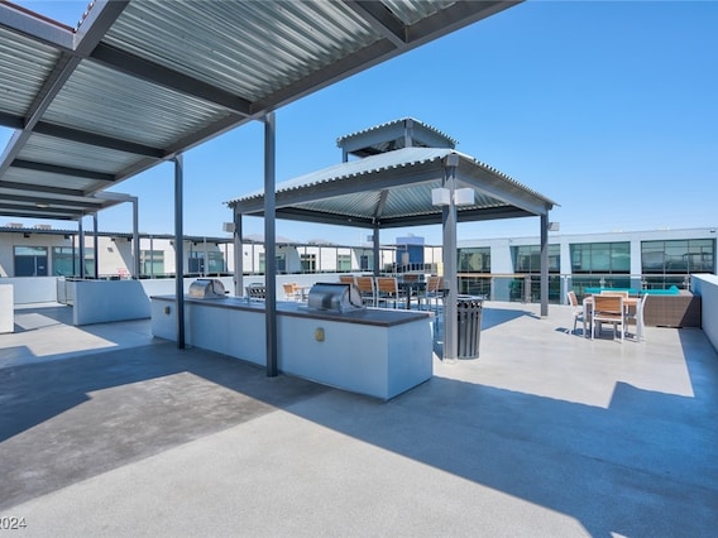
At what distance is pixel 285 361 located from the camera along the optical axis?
4839 mm

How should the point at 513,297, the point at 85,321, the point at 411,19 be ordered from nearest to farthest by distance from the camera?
the point at 411,19, the point at 85,321, the point at 513,297

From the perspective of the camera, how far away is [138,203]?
10.9 meters

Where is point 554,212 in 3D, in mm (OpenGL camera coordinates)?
(5430, 1560, -10411)

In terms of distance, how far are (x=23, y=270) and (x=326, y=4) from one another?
19.8 meters

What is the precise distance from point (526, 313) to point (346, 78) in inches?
339

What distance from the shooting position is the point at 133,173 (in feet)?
24.3

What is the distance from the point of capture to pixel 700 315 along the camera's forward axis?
7.59 meters

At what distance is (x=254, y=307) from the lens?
552 centimetres

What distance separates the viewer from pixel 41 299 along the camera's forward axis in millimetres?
13984

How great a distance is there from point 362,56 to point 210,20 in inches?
50.4

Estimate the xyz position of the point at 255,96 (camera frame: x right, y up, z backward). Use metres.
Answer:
(-1.22, 2.04, -4.41)

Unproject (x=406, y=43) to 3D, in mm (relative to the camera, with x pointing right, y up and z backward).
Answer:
(378, 1807, -2997)

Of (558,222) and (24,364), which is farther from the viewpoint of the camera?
(558,222)

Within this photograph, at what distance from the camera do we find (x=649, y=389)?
13.3 ft

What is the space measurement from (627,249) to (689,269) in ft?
9.19

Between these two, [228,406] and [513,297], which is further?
[513,297]

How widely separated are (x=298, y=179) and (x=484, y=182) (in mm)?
4336

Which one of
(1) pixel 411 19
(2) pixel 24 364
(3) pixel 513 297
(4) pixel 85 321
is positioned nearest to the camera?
(1) pixel 411 19

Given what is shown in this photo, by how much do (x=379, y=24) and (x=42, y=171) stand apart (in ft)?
24.6

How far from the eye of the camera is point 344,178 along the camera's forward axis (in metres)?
7.02

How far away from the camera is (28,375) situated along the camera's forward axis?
4.83 meters

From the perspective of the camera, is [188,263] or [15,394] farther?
[188,263]
